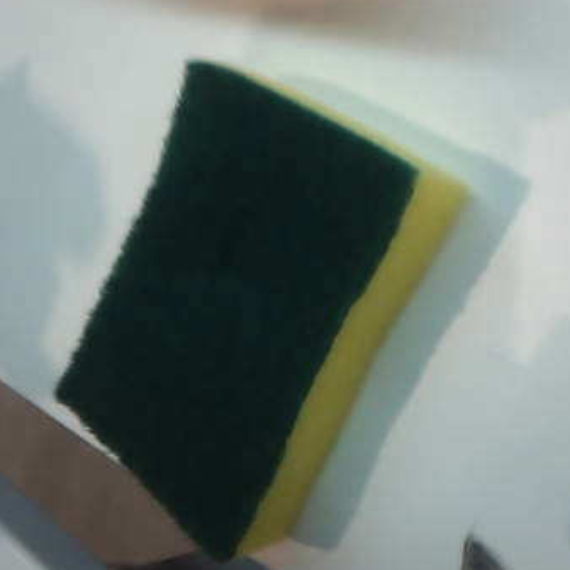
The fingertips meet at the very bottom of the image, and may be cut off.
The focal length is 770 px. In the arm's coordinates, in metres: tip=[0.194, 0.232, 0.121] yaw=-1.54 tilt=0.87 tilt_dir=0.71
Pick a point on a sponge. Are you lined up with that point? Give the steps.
Sponge: pixel (287, 234)
Where the gripper would land if lowered vertically: (494, 454)
Offset right in the picture ~ -0.037 m
Offset up in the picture ~ 0.047 m
Picture right, in the arm's axes = (cos(yaw), sin(yaw)) = (cos(-1.54), sin(-1.54)) = (0.031, -1.000)
Picture up, in the arm's axes = (-sin(yaw), cos(yaw)) = (1.000, 0.031)
Move = offset right * picture right + offset up * picture up = -0.037 * (0.031, -1.000) + 0.047 * (1.000, 0.031) = (0.046, 0.038) m
Target = tip + move = (0.194, 0.232) + (0.046, 0.038) = (0.240, 0.270) m
Distance to move = sqrt(0.046**2 + 0.038**2) = 0.060 m
Lined up (within 0.02 m)? 0.060 >= 0.02, so no
